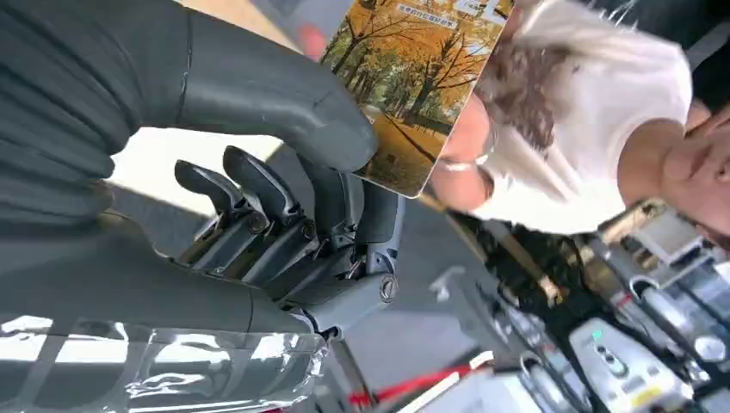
Operator: Say the depth of pixel column 159, row 181.
Robot: approximately 19.7 inches
Operator: Say the depth of pixel column 175, row 197.
Robot: approximately 21.0 inches
Operator: How far into the scene is pixel column 669, row 83, counting from the camera?
Robot: approximately 21.5 inches
Operator: I'm wondering how far pixel column 669, row 83 is from pixel column 175, row 197.
Robot: approximately 29.3 inches
